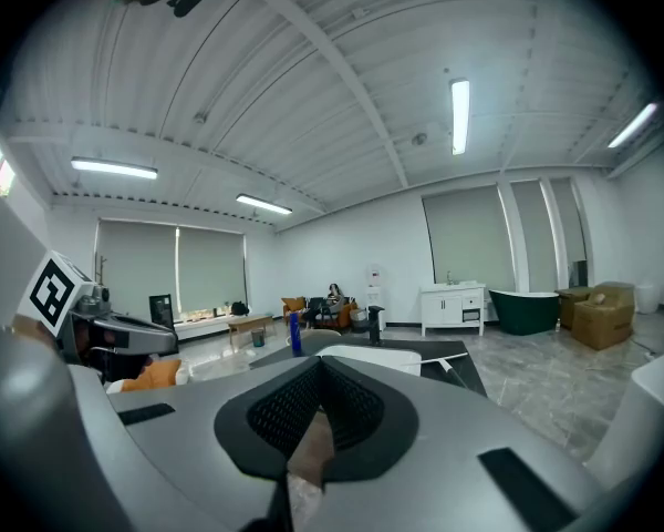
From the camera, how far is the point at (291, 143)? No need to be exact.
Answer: 180 cm
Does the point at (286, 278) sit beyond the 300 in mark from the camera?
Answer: no
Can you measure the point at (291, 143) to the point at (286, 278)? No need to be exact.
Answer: 339 cm
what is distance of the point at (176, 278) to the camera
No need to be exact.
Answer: 260 cm
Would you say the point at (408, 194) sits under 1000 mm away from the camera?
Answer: no
